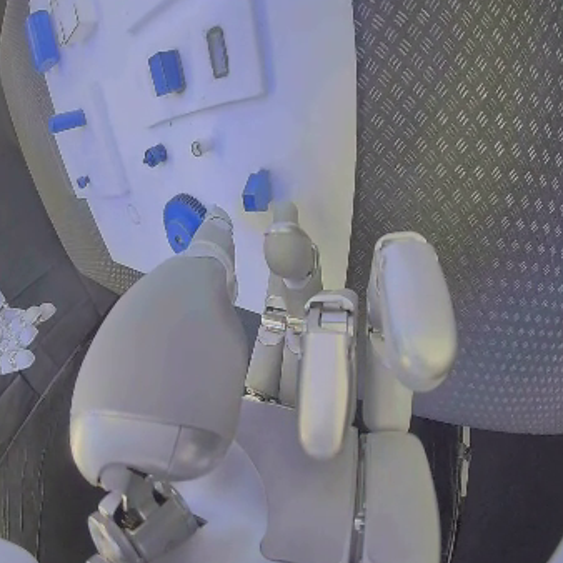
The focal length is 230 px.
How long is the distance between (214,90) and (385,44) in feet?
0.33

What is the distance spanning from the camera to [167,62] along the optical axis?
3.95 inches

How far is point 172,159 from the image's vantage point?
0.17 metres

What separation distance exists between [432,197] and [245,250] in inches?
5.87

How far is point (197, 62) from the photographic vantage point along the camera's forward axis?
0.11 metres

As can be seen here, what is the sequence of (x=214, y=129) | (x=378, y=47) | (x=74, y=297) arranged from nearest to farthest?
(x=378, y=47) < (x=214, y=129) < (x=74, y=297)

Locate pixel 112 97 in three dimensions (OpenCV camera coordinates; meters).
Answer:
(-0.151, -0.140, 0.143)

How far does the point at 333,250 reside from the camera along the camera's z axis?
16.5cm

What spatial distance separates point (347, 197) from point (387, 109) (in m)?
0.05

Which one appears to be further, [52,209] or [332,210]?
[52,209]

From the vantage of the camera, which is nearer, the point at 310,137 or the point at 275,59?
the point at 275,59

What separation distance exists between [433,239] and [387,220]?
0.110 ft

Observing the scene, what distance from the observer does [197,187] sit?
0.582ft

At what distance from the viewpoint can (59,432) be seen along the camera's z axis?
558 mm

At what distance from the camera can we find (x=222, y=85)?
0.11 metres

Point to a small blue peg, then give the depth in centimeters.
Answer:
[257, 187], 13.9 centimeters

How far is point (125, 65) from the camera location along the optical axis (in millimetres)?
122

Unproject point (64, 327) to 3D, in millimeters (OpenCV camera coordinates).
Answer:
(-1188, 225, 861)
